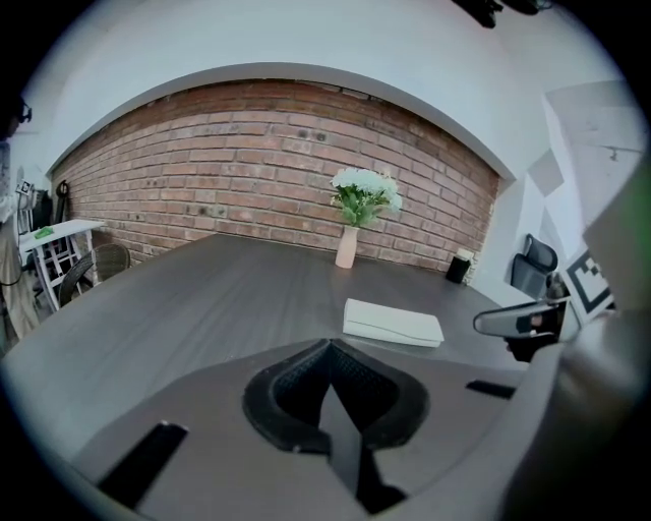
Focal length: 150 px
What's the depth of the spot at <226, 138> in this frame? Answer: 45.4 centimetres.
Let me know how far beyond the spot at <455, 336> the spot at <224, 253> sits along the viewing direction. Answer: 15.8 centimetres.
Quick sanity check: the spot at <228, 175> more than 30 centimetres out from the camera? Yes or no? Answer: Yes.
